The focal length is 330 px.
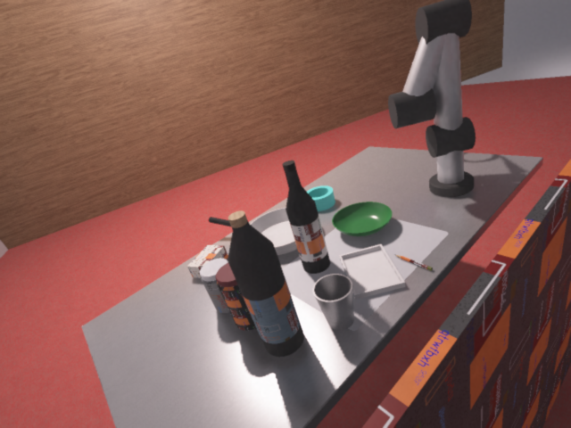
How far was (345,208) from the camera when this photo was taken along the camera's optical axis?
103.9cm

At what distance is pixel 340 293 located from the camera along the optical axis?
703 millimetres

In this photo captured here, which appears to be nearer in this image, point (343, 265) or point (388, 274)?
point (388, 274)

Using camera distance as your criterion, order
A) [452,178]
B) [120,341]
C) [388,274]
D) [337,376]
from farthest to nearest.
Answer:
[452,178]
[120,341]
[388,274]
[337,376]

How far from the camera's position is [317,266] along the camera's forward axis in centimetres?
84.4

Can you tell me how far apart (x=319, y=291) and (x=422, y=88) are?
616mm

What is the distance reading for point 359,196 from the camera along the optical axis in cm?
116.3

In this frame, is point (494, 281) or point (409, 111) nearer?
point (494, 281)

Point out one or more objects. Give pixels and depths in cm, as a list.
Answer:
- box (206, 257): 99.1 cm
- bowl (362, 218): 101.9 cm
- tray (371, 271): 80.1 cm

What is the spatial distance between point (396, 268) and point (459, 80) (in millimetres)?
543

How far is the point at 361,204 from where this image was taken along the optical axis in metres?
1.037

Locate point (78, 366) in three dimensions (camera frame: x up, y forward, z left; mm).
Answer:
(-807, 1726, 1096)

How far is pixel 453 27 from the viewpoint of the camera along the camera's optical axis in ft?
2.673

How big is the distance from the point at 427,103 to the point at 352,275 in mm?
511

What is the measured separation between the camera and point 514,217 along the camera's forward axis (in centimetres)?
183.4

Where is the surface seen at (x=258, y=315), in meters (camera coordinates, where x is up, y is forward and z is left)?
(-0.190, 0.609, 0.051)

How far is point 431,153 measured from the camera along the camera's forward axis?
100.0 cm

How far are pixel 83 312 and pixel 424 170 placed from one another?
2236 millimetres
